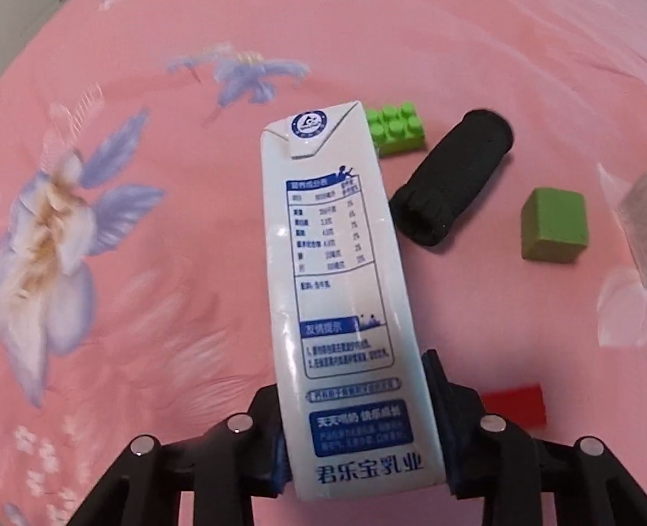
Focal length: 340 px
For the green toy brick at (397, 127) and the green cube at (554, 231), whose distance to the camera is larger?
The green toy brick sits farther back.
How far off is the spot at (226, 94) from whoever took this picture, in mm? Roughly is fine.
It's roughly 207 millimetres from the lens.
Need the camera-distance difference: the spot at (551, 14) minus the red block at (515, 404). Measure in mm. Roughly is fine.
About 114 millimetres.
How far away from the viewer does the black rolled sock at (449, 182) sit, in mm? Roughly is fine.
It's about 147 millimetres away.
